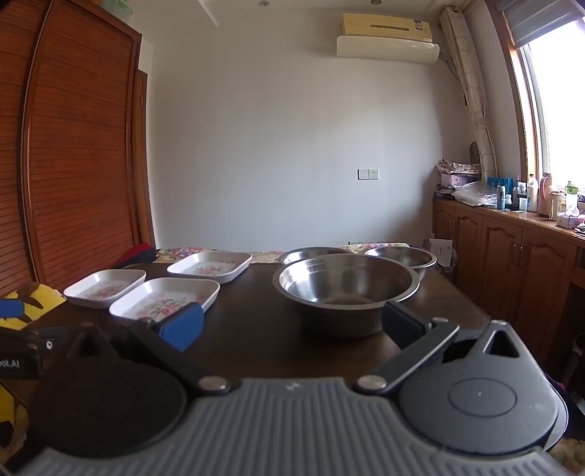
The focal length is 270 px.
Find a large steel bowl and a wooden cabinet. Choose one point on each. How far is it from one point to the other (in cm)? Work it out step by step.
Large steel bowl: pixel (346, 289), depth: about 38.1 cm
Wooden cabinet: pixel (512, 256), depth: about 112.3 cm
Difference in the image plane: about 111.1 cm
Depth difference = 112.3 - 38.1 = 74.2 cm
Distance = sqrt(difference in the image plane^2 + depth difference^2) = sqrt(111.1^2 + 74.2^2) = 133.6 cm
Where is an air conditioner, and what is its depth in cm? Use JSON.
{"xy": [388, 37], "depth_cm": 170.5}
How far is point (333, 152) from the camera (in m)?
2.163
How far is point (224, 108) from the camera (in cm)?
212.6
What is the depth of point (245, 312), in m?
0.364
